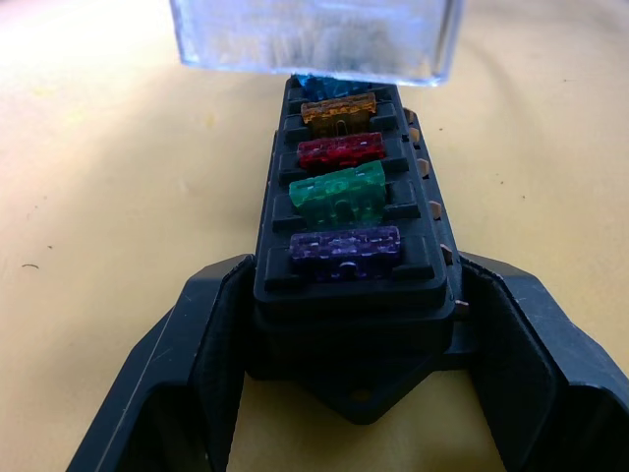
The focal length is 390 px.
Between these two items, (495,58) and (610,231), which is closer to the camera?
(610,231)

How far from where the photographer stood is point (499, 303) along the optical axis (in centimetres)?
7.0

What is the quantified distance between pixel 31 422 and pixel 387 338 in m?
0.083

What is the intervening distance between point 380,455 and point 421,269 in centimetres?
4.1

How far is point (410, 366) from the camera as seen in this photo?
0.248 feet

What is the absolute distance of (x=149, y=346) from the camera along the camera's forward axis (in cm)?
6.2

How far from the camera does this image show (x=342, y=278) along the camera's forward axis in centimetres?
7.4

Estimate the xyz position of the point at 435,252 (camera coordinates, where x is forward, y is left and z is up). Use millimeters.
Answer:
(75, -23, -3)

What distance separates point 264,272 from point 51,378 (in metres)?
0.063

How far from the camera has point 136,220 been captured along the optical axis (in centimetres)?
13.0

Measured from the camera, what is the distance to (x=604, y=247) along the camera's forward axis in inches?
4.19

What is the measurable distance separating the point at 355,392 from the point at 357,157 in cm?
5.7

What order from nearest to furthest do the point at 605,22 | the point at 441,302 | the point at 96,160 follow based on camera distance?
the point at 441,302 < the point at 96,160 < the point at 605,22

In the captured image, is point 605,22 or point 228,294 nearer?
point 228,294

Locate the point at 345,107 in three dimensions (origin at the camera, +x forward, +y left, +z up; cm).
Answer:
(11.3, -0.9, 3.7)

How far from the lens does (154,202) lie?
0.135 meters

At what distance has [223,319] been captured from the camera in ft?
0.228

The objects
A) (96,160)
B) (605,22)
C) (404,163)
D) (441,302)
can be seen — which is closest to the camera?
(441,302)

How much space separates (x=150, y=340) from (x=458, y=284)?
63 mm

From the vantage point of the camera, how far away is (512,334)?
0.214 ft

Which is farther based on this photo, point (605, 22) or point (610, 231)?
point (605, 22)

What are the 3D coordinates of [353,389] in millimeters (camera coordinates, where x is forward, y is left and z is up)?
(74, -7, -30)
